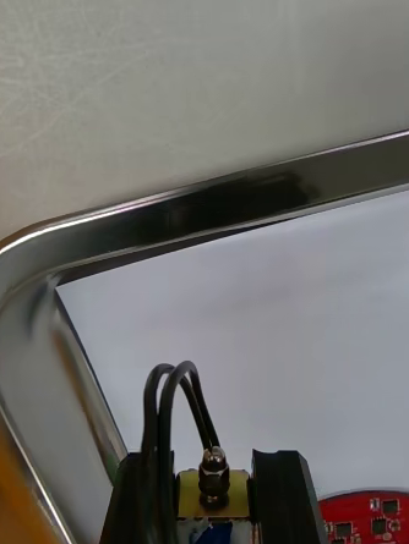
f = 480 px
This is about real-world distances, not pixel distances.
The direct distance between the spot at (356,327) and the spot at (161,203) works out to eighty-two millimetres.
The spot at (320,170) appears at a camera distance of one hundred two millimetres.
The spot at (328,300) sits one hundred forty-eight millimetres from the camera.
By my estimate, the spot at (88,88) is one hundred twenty-two millimetres from the camera.
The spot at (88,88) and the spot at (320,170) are sixty-four millimetres apart.
